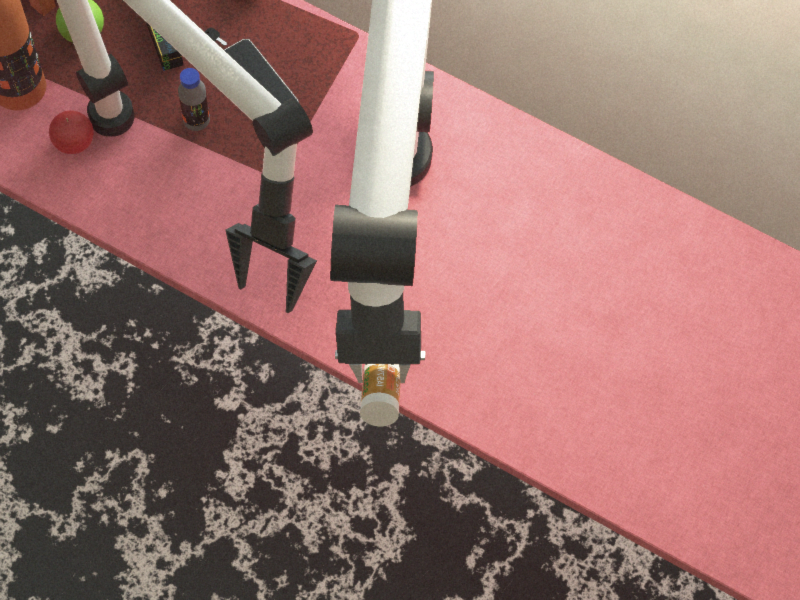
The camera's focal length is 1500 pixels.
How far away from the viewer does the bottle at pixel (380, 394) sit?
Around 1.95 metres
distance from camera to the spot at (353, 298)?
Around 1.85 metres
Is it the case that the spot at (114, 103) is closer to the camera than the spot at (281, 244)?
No
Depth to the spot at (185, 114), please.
Around 2.39 metres
